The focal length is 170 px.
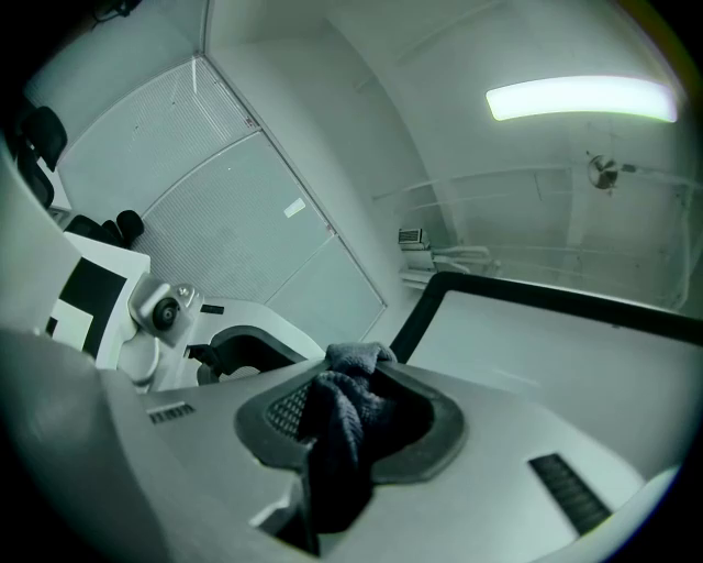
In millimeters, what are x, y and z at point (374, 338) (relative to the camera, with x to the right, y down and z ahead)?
(298, 743, 2028)

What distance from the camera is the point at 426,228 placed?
223.5cm

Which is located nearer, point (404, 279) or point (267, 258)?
point (267, 258)

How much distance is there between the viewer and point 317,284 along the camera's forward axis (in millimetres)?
1506

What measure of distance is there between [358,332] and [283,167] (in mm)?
1818

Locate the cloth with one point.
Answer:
(335, 430)

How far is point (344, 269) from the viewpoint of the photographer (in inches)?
65.02

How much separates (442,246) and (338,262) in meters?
1.338

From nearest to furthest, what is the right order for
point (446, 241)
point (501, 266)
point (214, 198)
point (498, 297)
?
1. point (498, 297)
2. point (214, 198)
3. point (501, 266)
4. point (446, 241)

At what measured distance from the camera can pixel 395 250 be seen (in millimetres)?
2022

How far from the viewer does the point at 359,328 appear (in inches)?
73.96

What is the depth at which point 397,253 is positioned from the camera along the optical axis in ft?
6.689

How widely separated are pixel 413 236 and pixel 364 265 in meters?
0.709

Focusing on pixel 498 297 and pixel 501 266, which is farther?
pixel 501 266

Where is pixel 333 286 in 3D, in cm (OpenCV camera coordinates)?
(-16.7, 6.6, 160.3)

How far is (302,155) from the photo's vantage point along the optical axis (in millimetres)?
1213

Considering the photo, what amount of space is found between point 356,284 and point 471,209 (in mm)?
1624

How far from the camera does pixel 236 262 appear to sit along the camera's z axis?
108.9 centimetres
